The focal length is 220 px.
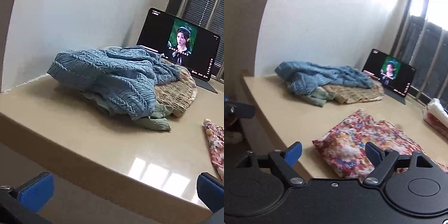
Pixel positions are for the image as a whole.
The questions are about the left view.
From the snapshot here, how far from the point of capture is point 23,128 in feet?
0.748

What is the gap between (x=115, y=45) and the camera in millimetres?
660

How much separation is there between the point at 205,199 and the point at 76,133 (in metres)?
0.164

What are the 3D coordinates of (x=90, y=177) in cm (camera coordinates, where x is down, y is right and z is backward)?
(6.6, -2.3, -21.6)

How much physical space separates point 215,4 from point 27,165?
0.899m

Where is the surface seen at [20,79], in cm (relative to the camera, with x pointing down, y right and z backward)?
(-4.7, -13.2, -29.8)

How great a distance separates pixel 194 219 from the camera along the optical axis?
192mm

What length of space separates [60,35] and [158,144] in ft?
0.767

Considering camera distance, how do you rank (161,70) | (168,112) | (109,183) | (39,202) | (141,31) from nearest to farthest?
(39,202), (109,183), (168,112), (161,70), (141,31)

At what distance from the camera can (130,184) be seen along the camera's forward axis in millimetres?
205

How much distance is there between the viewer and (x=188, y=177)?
22.9 cm

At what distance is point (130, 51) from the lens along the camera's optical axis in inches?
17.77

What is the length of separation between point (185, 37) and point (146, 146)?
595mm

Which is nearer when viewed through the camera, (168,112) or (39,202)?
(39,202)

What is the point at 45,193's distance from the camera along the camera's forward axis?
119 mm

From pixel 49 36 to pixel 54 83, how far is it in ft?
0.246

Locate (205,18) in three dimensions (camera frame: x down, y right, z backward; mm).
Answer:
(-406, 399, -837)

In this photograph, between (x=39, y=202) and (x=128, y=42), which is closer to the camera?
(x=39, y=202)

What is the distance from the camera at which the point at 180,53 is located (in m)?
0.732

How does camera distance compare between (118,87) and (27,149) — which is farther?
(118,87)

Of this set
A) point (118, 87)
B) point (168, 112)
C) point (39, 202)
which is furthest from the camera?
point (168, 112)

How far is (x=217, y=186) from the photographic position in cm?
10.4

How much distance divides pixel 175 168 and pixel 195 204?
2.07 inches
